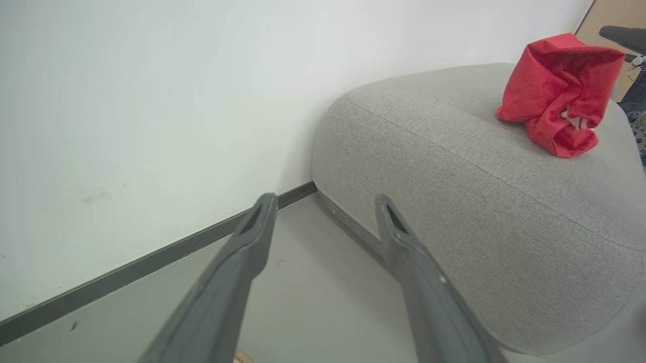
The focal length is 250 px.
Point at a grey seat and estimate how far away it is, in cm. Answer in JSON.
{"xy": [526, 217], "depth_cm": 30.5}
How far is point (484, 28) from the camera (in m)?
0.83
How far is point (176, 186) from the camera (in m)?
0.43
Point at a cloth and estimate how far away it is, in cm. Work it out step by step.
Position in the image: (566, 71)
Edge pixels: (540, 146), (579, 40)
Size in pixels = √((579 - 540)² + (146 - 40)²) = 113 px
Actual size ≈ 14.5 cm
Distance from the camera = focal length · actual size / size in pixels = 250 · 14.5 / 113 = 32.1 cm
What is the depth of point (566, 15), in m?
1.06
